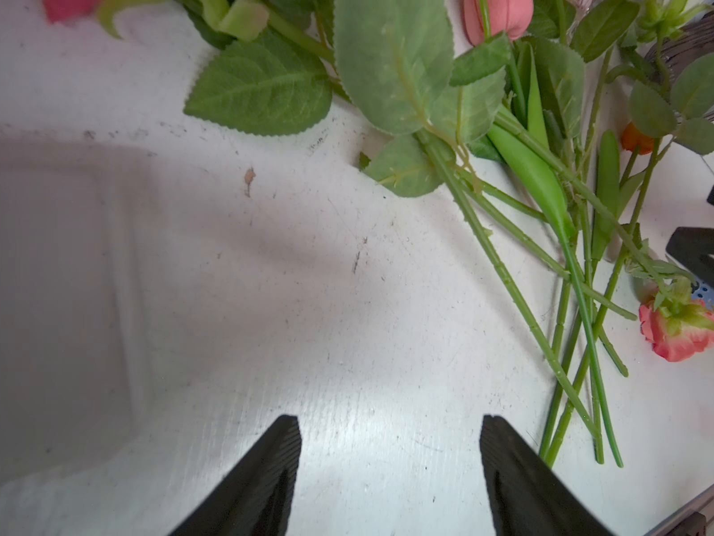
The planar move that aligns the end effector with the green stem at (423,136) is 1.5 cm to the right and 7.6 cm up.
Looking down the gripper's axis, the fingertips are behind the green stem at (423,136) by 7.2 cm.
